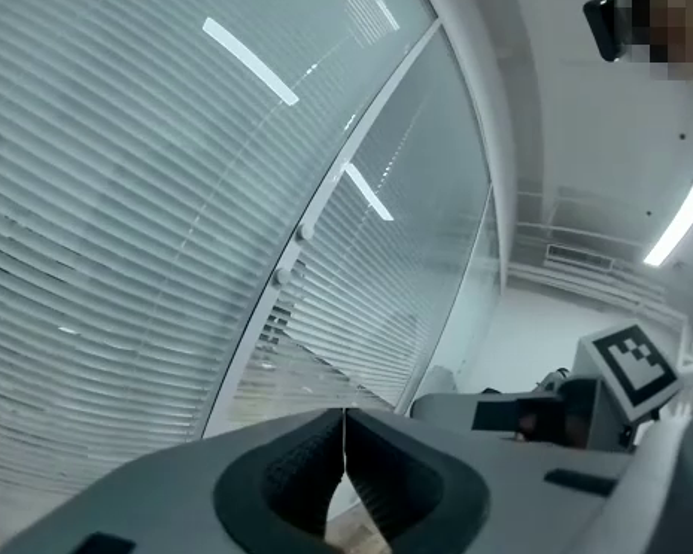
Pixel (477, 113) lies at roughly 1.30 m from the camera.
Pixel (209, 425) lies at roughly 0.42 m from the camera.
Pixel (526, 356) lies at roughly 3.17 m from the camera.
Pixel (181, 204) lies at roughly 0.34 m from the camera.
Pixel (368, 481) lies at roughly 0.07 m from the camera.
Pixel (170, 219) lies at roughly 0.33 m from the camera.
